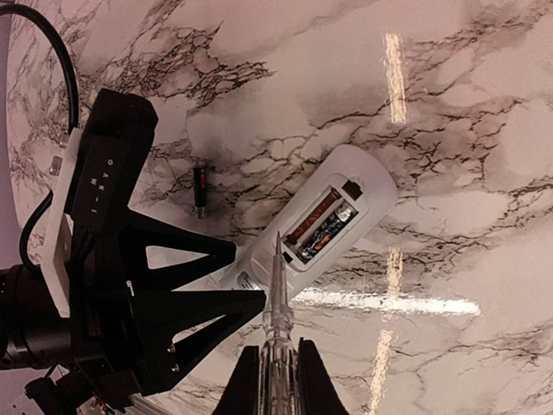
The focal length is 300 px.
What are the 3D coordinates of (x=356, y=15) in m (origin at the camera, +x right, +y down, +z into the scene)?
(0.051, -0.112, 0.146)

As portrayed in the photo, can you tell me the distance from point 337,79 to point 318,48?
0.023 m

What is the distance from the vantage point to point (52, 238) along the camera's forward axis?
0.090m

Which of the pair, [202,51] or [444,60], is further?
[202,51]

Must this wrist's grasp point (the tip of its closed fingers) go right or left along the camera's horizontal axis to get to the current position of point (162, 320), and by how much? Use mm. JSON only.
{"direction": "left", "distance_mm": 49}

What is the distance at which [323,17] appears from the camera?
0.506ft

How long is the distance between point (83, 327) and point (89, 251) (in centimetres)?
3.8

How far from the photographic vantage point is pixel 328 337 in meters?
0.198

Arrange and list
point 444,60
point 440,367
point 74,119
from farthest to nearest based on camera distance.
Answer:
point 440,367
point 444,60
point 74,119

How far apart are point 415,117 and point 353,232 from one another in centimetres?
7.3

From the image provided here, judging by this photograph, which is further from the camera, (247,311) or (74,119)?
(247,311)

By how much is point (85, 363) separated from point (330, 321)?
0.512ft

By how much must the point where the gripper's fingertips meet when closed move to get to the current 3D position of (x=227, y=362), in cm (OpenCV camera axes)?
(-4.1, 9.4, 15.3)

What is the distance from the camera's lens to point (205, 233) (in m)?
0.224

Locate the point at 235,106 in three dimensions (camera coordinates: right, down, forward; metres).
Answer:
(-0.023, -0.066, 0.192)

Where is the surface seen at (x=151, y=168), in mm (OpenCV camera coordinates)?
(-99, -31, 235)

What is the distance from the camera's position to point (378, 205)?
15.3cm

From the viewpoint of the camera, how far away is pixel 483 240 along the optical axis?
142 mm

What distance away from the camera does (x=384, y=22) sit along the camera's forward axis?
0.141m

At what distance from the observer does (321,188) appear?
16.4 cm

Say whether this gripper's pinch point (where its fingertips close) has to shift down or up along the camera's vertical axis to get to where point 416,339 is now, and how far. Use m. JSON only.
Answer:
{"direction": "down", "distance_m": 0.039}

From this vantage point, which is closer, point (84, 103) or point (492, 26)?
point (492, 26)

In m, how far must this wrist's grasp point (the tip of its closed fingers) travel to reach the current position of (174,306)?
0.055

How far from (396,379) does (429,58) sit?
215 mm

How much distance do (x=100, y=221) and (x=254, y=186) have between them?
113 millimetres

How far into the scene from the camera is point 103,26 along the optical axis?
0.234m

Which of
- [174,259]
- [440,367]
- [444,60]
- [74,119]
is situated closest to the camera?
[74,119]
